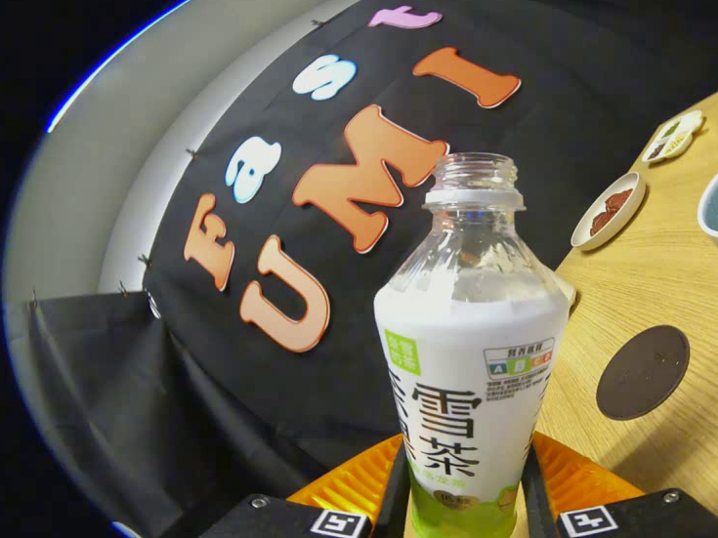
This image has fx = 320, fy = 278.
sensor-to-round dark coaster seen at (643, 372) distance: 15.2 cm
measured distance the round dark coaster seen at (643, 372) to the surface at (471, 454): 18.7 cm
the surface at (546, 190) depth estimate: 57.7 cm
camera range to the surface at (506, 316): 6.7 cm
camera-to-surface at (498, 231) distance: 8.2 cm
